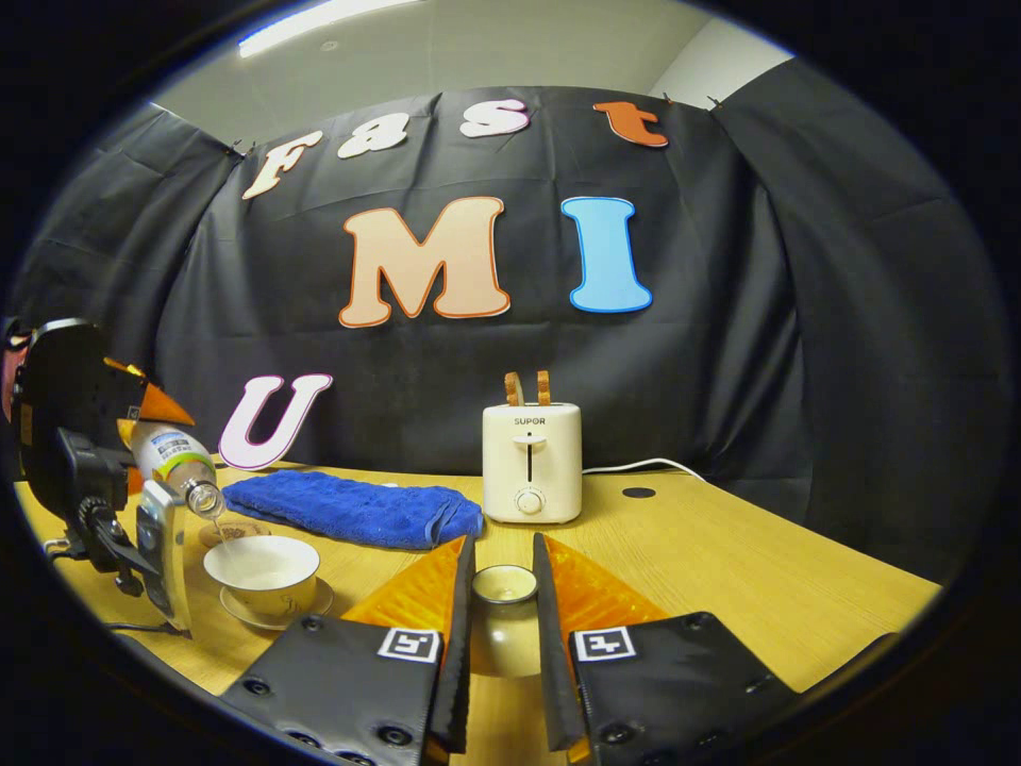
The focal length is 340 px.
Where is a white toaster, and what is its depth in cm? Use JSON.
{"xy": [533, 432], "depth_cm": 40.6}
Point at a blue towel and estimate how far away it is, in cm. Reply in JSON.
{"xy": [391, 517], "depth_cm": 37.3}
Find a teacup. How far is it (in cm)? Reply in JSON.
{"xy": [264, 567], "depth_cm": 17.6}
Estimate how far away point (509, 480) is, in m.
0.418
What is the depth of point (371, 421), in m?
0.738
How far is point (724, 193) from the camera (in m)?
0.560
